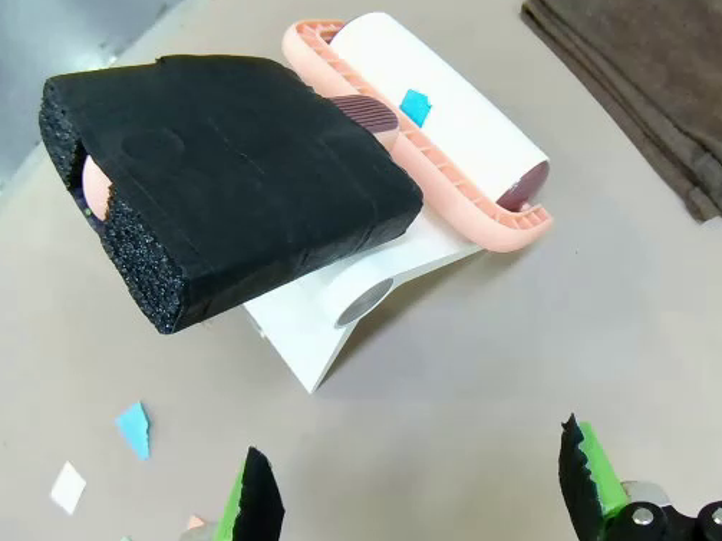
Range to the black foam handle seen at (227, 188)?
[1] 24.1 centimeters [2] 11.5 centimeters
[2]
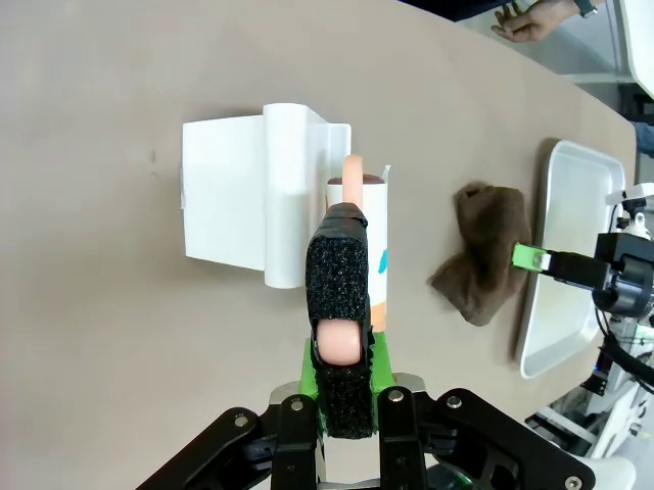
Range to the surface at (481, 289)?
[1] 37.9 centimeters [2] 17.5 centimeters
[1]
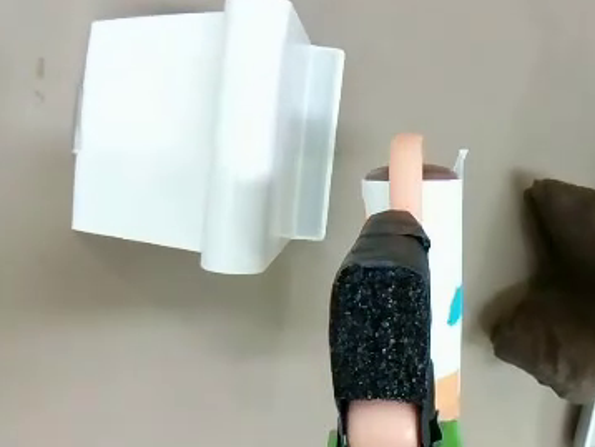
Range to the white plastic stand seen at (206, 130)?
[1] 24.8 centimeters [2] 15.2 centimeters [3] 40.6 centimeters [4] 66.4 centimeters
[1]
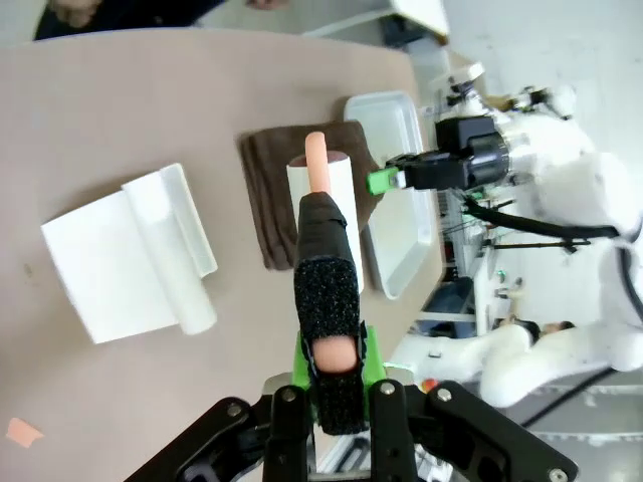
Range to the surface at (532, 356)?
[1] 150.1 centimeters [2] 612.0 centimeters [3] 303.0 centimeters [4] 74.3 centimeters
[4]
